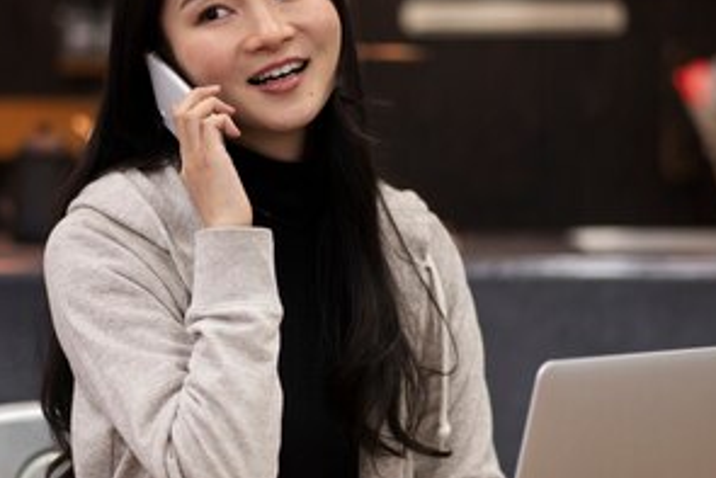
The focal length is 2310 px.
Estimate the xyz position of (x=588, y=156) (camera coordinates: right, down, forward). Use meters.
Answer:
(0.55, -0.20, 5.54)

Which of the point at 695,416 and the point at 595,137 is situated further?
the point at 595,137

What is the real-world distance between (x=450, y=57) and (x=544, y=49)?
0.23m

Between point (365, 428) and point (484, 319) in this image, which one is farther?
point (484, 319)

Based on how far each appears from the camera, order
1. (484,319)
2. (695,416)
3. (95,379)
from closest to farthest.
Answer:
1. (695,416)
2. (95,379)
3. (484,319)

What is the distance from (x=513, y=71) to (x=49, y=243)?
350cm

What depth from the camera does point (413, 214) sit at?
7.64ft

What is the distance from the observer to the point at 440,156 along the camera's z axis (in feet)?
18.2

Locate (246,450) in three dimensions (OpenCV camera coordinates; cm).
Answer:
(-9, 18, 194)

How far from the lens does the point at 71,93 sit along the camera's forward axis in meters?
5.58

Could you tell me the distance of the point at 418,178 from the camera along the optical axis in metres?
5.54

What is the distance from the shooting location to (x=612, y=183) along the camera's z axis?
5.53 meters

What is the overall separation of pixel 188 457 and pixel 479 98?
3.67 metres

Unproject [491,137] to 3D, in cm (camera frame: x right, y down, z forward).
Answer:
(32, -24, 554)

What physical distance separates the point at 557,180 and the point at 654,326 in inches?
75.3

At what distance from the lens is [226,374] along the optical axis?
194cm

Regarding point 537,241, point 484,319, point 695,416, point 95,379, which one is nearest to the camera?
point 695,416

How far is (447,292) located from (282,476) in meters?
0.26

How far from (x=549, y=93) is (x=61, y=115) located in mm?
1172

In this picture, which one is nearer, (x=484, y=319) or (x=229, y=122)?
(x=229, y=122)

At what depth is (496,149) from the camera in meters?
5.54

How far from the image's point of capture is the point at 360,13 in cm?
553

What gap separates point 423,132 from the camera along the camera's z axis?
18.2 ft
